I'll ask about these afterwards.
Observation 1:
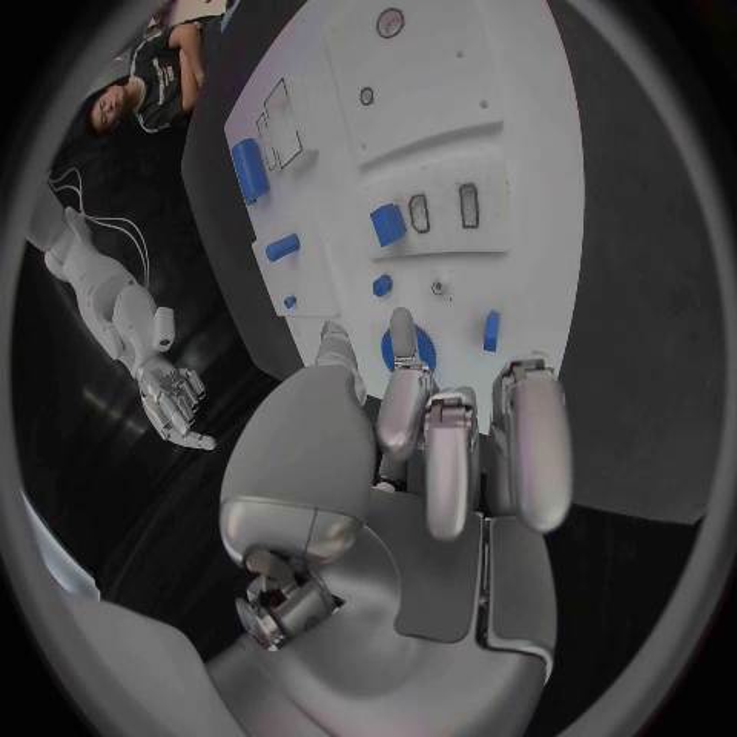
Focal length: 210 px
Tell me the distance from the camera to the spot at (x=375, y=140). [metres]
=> 0.120 m
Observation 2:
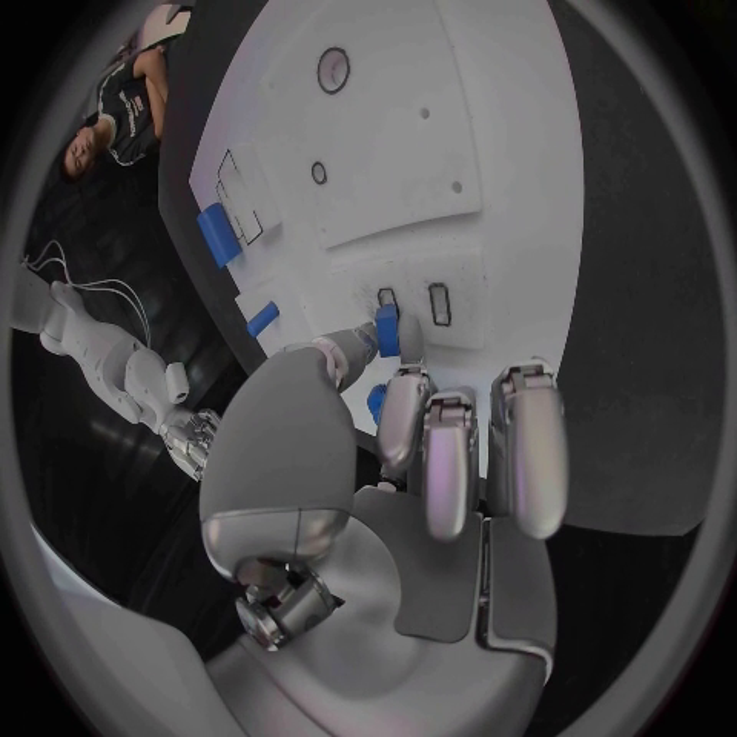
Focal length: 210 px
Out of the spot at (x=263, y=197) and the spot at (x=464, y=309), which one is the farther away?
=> the spot at (x=263, y=197)
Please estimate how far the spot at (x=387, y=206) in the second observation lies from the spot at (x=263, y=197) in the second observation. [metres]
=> 0.115 m
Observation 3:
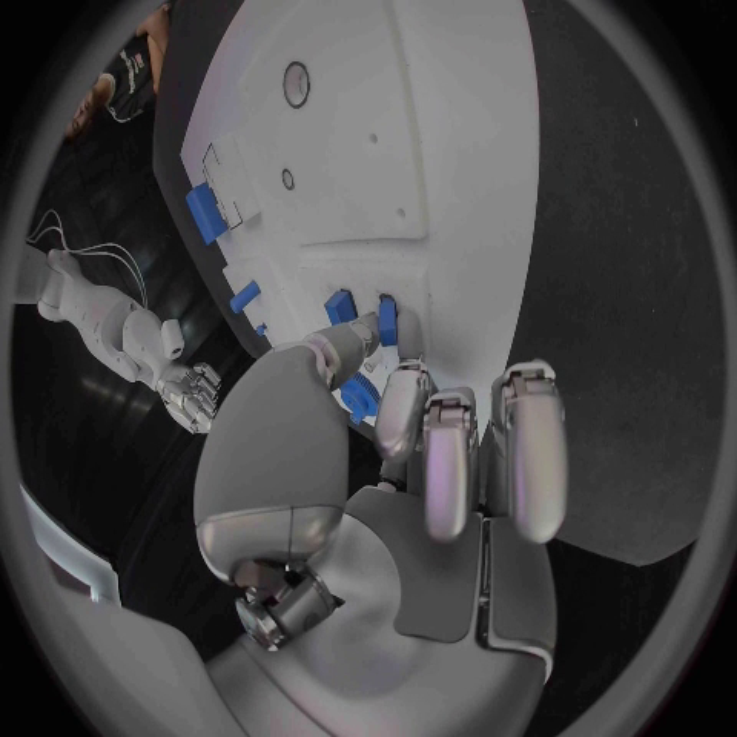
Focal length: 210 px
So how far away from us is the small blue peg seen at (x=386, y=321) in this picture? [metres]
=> 0.121 m
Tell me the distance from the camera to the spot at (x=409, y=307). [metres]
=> 0.125 m
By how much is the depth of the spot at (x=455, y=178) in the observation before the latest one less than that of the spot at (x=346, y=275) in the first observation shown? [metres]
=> 0.137 m
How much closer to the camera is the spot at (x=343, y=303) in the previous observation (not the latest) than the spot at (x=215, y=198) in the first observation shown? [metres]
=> 0.126 m
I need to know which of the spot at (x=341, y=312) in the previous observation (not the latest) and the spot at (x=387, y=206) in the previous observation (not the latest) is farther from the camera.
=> the spot at (x=341, y=312) in the previous observation (not the latest)
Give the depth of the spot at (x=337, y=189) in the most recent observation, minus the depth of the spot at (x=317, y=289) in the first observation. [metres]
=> -0.135 m
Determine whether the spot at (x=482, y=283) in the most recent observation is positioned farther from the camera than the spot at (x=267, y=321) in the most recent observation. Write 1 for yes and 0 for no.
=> 0
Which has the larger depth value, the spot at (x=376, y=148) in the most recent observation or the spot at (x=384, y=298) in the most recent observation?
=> the spot at (x=384, y=298) in the most recent observation
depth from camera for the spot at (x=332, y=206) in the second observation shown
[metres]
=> 0.117 m
